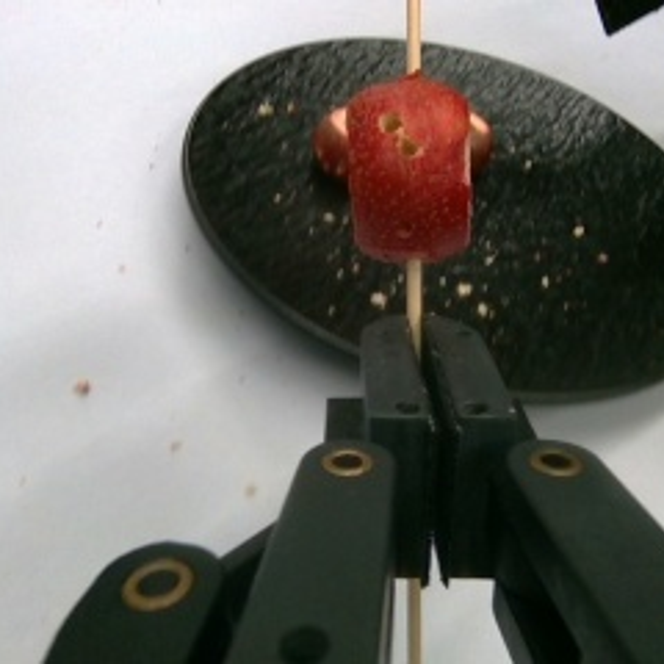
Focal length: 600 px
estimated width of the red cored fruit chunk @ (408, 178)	16 millimetres
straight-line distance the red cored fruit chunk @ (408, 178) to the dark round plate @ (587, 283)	159 millimetres
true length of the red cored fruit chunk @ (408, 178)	24 millimetres
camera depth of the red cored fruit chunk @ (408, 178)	80 millimetres
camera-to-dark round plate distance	218 millimetres
